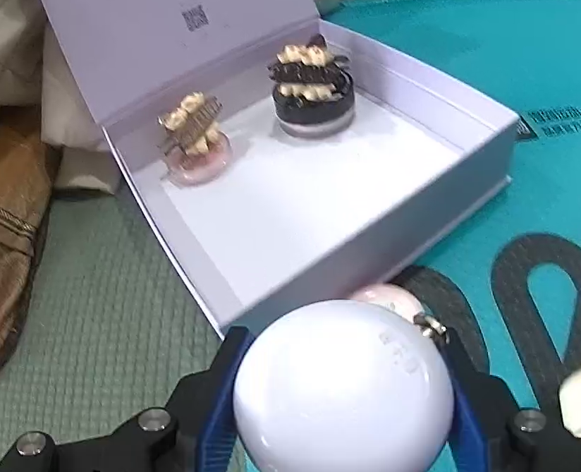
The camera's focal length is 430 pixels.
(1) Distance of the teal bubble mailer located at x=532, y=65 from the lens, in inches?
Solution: 14.8 inches.
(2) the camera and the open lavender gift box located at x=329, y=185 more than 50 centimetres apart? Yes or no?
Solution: No.
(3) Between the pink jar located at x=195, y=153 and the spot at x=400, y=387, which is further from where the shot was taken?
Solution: The pink jar located at x=195, y=153.
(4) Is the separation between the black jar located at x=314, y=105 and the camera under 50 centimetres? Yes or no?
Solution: Yes.
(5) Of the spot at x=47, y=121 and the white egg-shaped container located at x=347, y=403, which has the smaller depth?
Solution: The white egg-shaped container located at x=347, y=403.
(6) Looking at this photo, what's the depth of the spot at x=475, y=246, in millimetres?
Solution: 259 millimetres.
